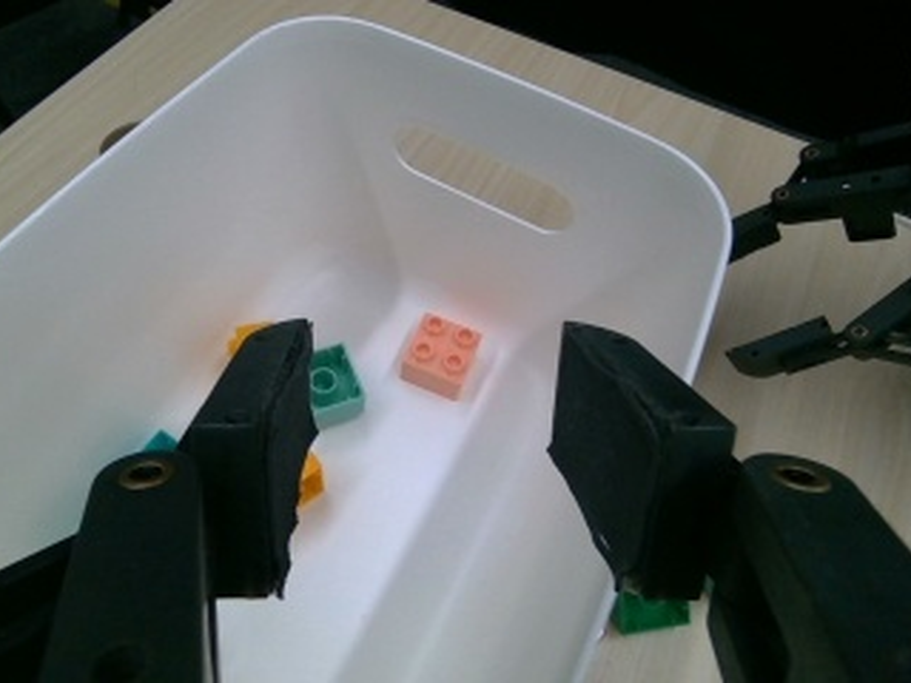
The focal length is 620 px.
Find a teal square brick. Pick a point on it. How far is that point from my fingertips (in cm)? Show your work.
Where the fingertips would meet: pixel (436, 383), depth ≈ 11.4 cm
Teal square brick: pixel (337, 391), depth ≈ 29.4 cm
Ahead = object depth - fingertip depth = 29.4 - 11.4 = 18.0 cm
Right of the fingertips ≈ -3.2 cm
Down from the fingertips ≈ 1.6 cm
Straight-line distance = √(ahead² + right² + down²) = √(18.0² + (-3.2)² + 1.6²) = 18.4 cm
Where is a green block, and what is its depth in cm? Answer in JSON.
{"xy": [641, 616], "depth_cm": 26.4}
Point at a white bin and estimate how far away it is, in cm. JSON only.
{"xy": [257, 214], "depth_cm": 28.2}
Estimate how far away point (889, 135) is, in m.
0.259
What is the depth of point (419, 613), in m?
0.265
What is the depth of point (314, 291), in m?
0.339
